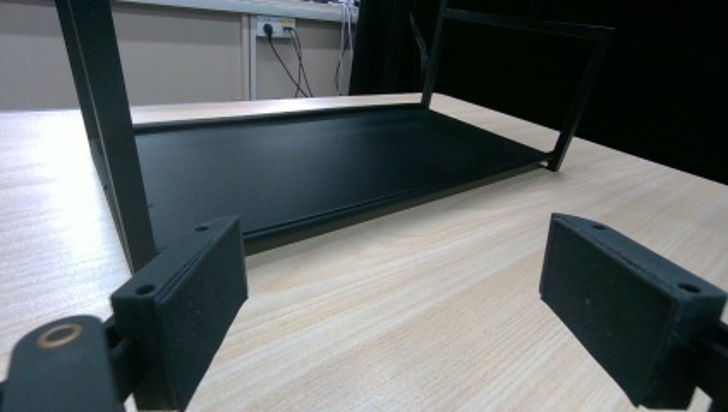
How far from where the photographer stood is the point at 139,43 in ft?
4.61

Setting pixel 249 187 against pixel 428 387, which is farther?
pixel 249 187

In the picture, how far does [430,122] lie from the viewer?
0.47 meters

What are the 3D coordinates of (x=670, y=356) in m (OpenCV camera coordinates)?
(0.052, 0.026, 0.063)

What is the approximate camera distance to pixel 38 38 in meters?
1.24

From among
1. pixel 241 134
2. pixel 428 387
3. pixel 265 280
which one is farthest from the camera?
pixel 241 134

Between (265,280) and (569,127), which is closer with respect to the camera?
(265,280)

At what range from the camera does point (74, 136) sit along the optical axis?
1.103ft

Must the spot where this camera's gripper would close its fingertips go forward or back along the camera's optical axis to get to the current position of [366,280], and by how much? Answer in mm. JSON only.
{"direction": "forward", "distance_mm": 93}

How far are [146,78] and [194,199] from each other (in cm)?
152.2

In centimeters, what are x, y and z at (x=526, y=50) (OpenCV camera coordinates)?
(51.6, -49.6, 117.9)

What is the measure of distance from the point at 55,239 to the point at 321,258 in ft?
0.49

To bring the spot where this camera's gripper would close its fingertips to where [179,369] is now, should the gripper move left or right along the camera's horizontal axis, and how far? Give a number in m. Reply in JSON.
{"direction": "left", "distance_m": 0.042}

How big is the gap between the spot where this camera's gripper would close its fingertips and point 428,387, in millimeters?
78

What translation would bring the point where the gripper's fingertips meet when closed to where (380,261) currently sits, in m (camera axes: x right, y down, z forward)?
(0.000, 0.026, 0.110)

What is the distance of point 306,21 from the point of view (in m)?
1.79

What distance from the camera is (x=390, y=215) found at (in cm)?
27.6

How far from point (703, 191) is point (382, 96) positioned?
1.468ft

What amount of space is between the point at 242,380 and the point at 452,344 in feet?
0.30

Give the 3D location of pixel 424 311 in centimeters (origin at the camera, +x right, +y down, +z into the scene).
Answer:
(3.1, 5.4, 19.0)

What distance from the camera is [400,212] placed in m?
0.28

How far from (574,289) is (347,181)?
0.22m

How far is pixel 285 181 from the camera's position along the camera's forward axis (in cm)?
28.1

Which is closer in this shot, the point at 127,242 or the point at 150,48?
the point at 127,242

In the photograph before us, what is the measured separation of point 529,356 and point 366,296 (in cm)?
8.2

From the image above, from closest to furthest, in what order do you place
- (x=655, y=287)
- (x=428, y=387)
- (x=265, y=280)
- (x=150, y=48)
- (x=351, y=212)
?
(x=655, y=287) < (x=428, y=387) < (x=265, y=280) < (x=351, y=212) < (x=150, y=48)

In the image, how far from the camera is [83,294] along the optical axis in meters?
0.17
